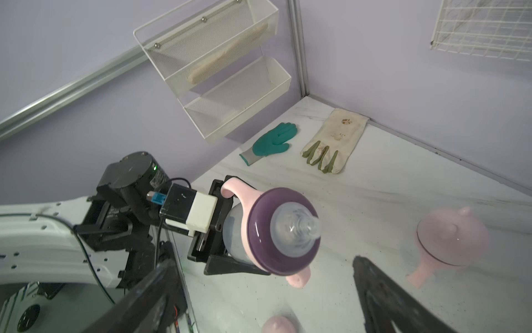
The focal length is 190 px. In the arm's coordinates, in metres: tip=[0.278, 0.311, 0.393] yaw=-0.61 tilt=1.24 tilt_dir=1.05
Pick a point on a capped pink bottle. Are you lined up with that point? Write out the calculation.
Capped pink bottle: pixel (451, 241)
Going straight down, the gripper lands at: (315, 330)
Error right in the picture ~ 0.197 m
Error up in the picture ~ 0.069 m
Picture right, in the arm's axes = (cos(yaw), sin(yaw)) = (cos(-0.61), sin(-0.61)) = (0.820, -0.573)
Picture up, in the arm's axes = (-sin(yaw), cos(yaw)) = (0.573, 0.820)
Move = error right * picture right + error up * picture up = 0.197 * (0.820, -0.573) + 0.069 * (0.573, 0.820) = (0.201, -0.056) m
New position = tip + move = (0.278, 0.311) + (0.201, -0.056) = (0.479, 0.255) m
Length of the move = sqrt(0.201**2 + (-0.056)**2) = 0.209 m
Lined up (within 0.02 m)? 0.209 >= 0.02, so no
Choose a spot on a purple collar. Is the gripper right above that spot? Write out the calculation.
Purple collar: pixel (261, 234)
Going straight down, the gripper lands at: (315, 330)
Error right in the picture ~ -0.011 m
Error up in the picture ~ 0.033 m
Picture right, in the arm's axes = (cos(yaw), sin(yaw)) = (cos(-0.61), sin(-0.61)) = (0.820, -0.573)
Picture up, in the arm's axes = (-sin(yaw), cos(yaw)) = (0.573, 0.820)
Move = error right * picture right + error up * picture up = -0.011 * (0.820, -0.573) + 0.033 * (0.573, 0.820) = (0.010, 0.033) m
New position = tip + move = (0.278, 0.311) + (0.010, 0.033) = (0.288, 0.344) m
Length of the move = sqrt(0.010**2 + 0.033**2) = 0.034 m
Lined up (within 0.02 m)? 0.034 >= 0.02, so no
